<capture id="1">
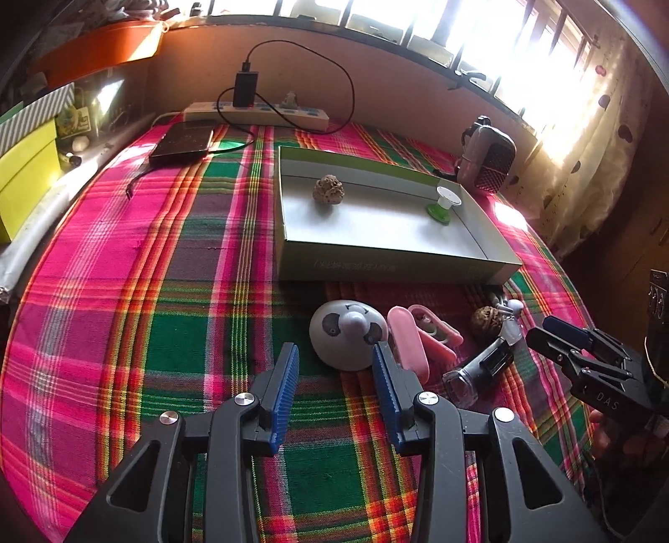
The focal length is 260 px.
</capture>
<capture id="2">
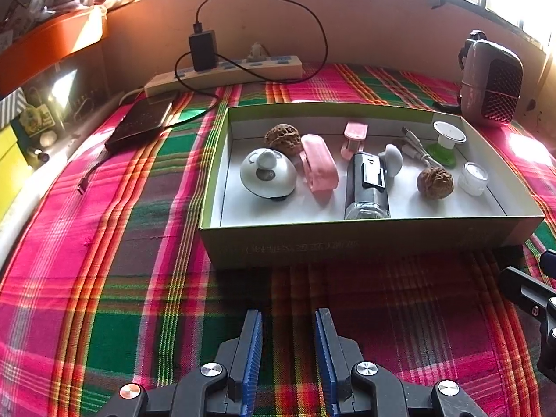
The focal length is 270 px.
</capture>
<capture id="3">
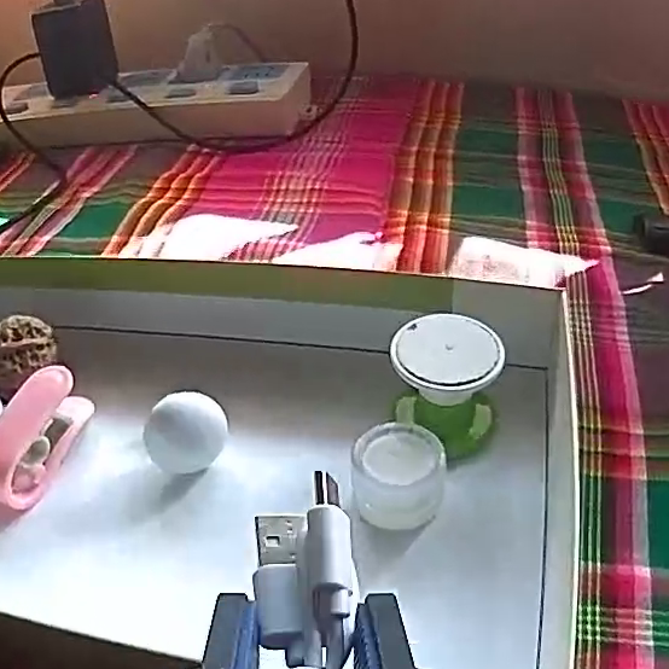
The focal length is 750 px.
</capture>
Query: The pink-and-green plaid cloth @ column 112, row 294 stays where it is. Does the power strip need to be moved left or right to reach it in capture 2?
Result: Left
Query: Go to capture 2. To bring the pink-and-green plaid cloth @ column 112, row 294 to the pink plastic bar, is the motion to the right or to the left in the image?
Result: Right
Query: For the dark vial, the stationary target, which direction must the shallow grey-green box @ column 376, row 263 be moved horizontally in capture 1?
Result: Right
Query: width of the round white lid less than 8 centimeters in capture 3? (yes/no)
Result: Yes
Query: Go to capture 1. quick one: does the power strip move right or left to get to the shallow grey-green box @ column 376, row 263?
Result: Right
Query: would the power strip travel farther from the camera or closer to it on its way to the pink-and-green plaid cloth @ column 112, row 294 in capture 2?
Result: Closer
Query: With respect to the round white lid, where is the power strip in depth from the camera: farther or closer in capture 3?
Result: Farther
